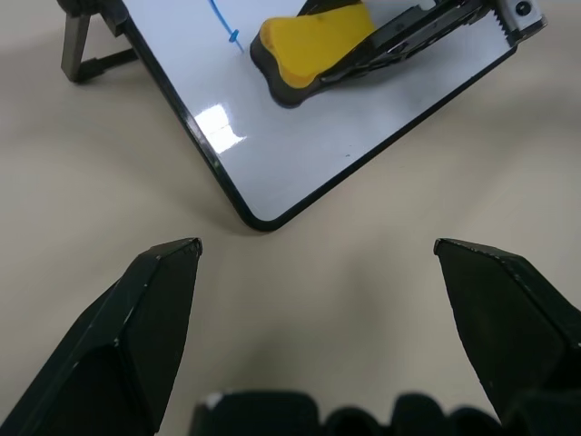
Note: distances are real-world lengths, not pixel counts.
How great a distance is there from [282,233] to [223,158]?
0.044 meters

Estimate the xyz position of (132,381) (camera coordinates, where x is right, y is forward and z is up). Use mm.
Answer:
(-27, 62, -28)

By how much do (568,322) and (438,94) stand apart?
0.201 m

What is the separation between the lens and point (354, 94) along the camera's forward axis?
19.8 cm

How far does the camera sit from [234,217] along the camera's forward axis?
0.174m

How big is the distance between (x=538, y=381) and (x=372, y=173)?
5.77 inches

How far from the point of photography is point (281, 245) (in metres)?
0.168

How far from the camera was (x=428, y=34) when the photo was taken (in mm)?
168

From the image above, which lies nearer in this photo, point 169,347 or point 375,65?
point 169,347

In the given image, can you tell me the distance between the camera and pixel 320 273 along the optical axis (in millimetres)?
161

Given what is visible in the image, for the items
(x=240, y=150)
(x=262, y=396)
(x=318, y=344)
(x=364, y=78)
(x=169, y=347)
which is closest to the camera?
(x=262, y=396)

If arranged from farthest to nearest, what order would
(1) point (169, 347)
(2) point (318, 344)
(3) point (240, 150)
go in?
(3) point (240, 150) → (2) point (318, 344) → (1) point (169, 347)

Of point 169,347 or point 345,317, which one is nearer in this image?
point 169,347

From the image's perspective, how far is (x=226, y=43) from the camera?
16.6cm

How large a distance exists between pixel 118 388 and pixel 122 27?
0.144 meters

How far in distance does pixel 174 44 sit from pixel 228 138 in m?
0.046

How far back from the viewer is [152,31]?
151mm

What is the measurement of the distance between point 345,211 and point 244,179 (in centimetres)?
5.5

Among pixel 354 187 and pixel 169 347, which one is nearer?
pixel 169 347

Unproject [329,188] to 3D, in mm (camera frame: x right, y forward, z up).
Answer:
(20, 186, 17)

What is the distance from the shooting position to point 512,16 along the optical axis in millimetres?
155

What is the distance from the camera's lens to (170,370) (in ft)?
0.251

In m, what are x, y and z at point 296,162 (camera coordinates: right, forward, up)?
(0.003, 0.178, 0.029)
